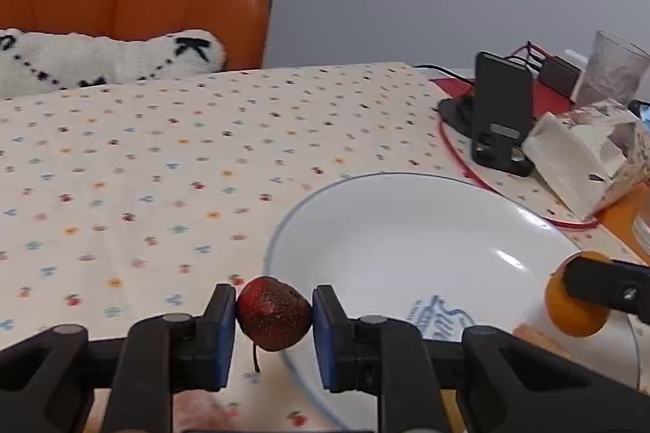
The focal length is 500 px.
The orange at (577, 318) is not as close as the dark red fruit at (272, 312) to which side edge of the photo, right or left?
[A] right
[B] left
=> B
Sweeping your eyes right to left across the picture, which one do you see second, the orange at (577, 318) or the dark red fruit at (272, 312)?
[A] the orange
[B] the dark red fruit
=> B
